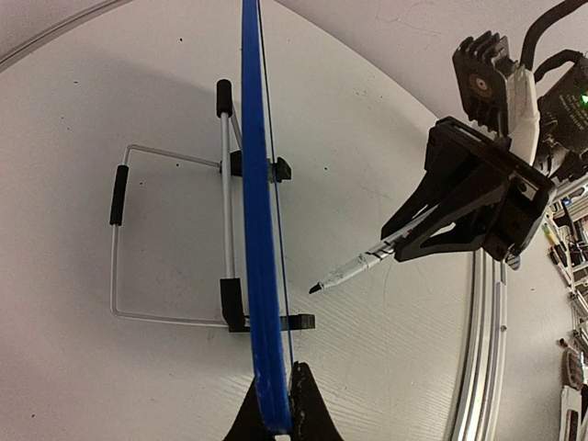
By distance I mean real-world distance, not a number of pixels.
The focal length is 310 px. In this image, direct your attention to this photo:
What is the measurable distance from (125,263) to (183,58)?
28.8 cm

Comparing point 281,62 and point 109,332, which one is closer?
point 109,332

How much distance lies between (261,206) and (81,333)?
22.5cm

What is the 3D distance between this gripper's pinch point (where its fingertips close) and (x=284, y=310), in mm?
191

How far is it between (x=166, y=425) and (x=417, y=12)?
0.739 meters

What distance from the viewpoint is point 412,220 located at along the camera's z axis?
7.13 inches

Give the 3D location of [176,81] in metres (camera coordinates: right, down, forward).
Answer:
(-0.137, -0.167, 0.351)

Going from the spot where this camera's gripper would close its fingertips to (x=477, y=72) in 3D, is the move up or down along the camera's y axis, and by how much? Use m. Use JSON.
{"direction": "up", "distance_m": 0.123}

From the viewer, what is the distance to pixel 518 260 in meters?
0.511

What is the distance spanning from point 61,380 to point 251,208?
235 millimetres

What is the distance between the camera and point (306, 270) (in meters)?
0.312

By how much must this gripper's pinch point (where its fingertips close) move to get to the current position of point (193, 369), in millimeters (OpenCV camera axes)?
(-76, 74, 131)

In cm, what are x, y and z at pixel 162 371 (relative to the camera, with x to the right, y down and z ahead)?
(-9.8, 12.4, 21.4)

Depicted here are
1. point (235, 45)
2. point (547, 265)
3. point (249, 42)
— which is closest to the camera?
point (249, 42)

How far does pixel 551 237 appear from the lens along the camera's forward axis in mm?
676

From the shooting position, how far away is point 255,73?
0.084 m

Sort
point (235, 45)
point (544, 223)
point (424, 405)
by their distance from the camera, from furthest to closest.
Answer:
point (544, 223)
point (235, 45)
point (424, 405)

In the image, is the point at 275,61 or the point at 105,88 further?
the point at 275,61

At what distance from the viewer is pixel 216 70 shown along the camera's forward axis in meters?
0.388

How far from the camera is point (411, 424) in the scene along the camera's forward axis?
0.908ft

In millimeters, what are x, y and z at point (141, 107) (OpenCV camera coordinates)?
(-164, -121, 313)

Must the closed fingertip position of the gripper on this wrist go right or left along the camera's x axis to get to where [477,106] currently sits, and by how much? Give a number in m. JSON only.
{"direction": "right", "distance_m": 0.104}

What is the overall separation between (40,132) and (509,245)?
42.5cm

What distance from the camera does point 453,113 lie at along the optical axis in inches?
25.03

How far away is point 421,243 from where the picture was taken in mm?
182

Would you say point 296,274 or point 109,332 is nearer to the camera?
point 109,332

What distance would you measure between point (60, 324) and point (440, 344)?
1.356ft
